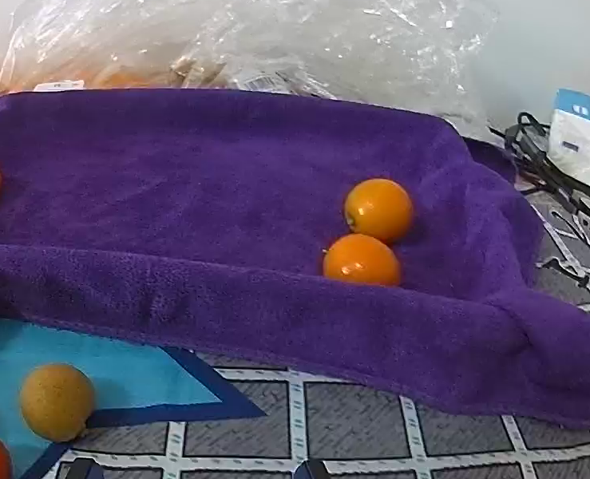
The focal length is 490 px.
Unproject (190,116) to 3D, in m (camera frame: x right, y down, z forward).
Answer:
(-0.071, -0.091, 0.344)

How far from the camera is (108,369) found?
0.176m

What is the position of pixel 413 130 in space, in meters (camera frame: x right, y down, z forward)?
(0.084, -0.078, 0.334)

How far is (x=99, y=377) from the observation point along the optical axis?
0.564 feet

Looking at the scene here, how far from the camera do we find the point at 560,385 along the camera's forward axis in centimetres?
16.5

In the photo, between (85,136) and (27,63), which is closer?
(85,136)

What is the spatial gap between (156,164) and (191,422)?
0.644 ft

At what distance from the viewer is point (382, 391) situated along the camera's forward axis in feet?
0.589

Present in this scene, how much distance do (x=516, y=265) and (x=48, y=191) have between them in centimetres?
26.2

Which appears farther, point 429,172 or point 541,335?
point 429,172

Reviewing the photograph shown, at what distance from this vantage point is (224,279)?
6.75 inches

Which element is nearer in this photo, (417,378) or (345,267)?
(417,378)

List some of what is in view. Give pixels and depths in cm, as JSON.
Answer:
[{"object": "yellow-green round fruit", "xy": [57, 401], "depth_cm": 14.0}, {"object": "purple towel", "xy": [213, 203], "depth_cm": 27.1}]

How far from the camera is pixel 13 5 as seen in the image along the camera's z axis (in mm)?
413

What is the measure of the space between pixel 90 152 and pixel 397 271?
0.768 ft

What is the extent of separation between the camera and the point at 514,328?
0.544ft

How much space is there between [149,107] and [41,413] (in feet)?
0.846

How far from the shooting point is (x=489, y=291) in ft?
0.669
